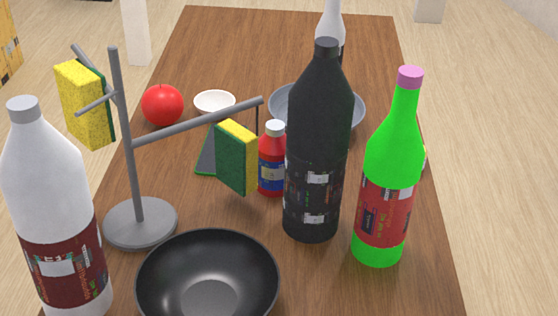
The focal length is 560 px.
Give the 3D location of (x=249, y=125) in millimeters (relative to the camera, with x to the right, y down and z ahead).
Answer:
(-58, -63, 1092)

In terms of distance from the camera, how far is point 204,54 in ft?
4.312

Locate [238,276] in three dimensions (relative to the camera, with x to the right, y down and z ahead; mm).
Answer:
(-56, 165, 786)

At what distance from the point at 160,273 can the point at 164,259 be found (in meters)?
0.021

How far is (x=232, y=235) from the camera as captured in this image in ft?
2.620

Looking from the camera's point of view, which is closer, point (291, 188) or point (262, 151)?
point (291, 188)

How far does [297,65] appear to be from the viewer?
1289mm

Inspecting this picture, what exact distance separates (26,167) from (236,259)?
32.6 cm

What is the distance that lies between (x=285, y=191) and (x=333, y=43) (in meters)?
0.240

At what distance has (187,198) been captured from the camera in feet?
3.021

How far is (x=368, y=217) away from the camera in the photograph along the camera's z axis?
77.1 cm

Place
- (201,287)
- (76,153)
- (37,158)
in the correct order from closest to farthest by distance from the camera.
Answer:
1. (37,158)
2. (76,153)
3. (201,287)

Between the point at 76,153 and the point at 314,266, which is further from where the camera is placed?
the point at 314,266

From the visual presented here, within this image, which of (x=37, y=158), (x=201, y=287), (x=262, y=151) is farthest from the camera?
(x=262, y=151)

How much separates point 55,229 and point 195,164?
38.2cm

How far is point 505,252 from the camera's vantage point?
2111 millimetres

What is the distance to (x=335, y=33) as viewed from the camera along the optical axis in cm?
109.5

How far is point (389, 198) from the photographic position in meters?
0.735

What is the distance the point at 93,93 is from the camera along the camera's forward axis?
728 millimetres

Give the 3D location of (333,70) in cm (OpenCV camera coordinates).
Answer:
(6.7, -10.8, 70.1)

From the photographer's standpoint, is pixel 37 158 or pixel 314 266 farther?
pixel 314 266

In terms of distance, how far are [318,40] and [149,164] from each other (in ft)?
1.411

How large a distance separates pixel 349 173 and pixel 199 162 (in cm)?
26.2
